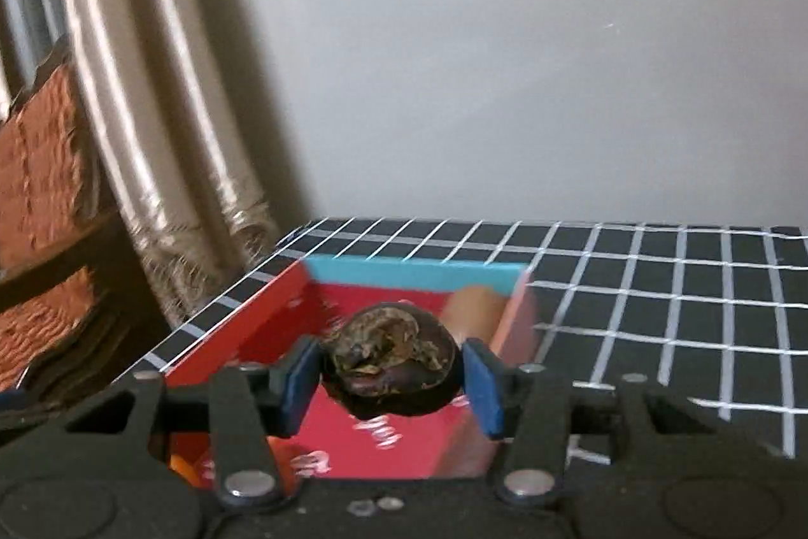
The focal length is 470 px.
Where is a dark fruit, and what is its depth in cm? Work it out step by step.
Pixel: (393, 359)
Edges: (324, 364), (458, 355)
Span in pixels = sqrt((458 - 324)**2 + (364 - 355)**2) = 134 px
Actual span ~ 3.6 cm
Depth = focal length * actual span / span in pixels = 470 * 3.6 / 134 = 12.6 cm
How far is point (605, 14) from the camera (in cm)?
34.3
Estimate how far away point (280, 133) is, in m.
0.623
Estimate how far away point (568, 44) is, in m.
0.375
